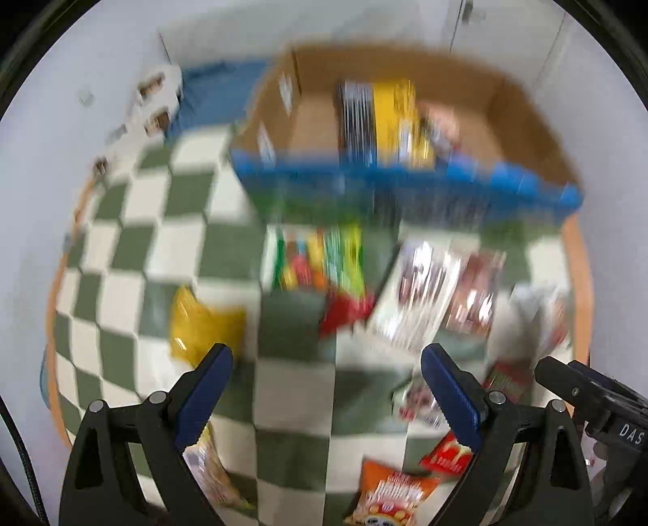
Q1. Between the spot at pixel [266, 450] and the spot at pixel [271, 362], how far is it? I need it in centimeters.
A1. about 9.7 cm

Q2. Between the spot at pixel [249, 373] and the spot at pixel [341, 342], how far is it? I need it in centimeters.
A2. about 9.6 cm

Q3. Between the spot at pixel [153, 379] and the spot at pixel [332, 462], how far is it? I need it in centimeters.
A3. about 21.3 cm

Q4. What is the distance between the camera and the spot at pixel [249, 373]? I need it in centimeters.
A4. about 22.3 cm

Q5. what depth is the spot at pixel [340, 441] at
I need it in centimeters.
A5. about 20.5 cm

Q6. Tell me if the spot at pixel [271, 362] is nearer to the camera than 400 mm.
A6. yes

